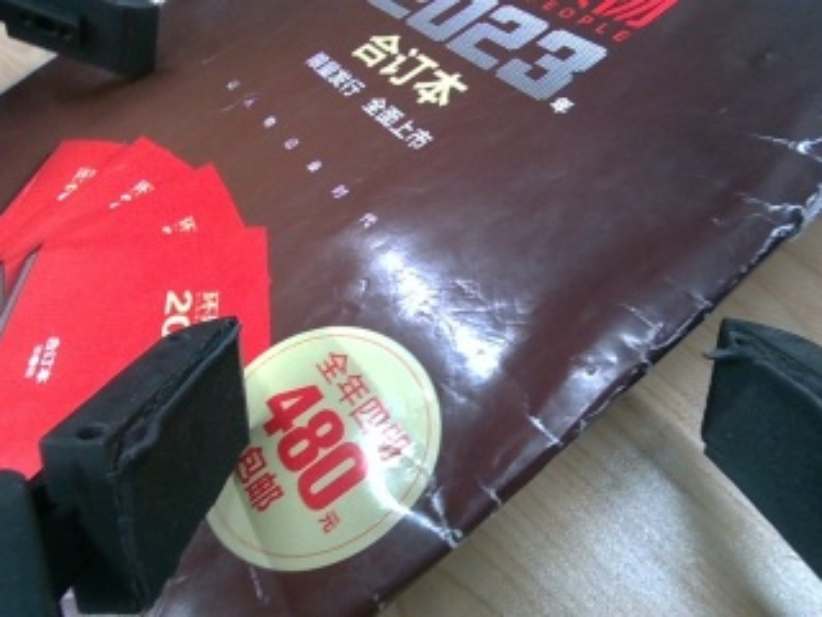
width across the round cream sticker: 29 mm
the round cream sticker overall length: 42 mm
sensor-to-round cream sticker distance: 92 mm
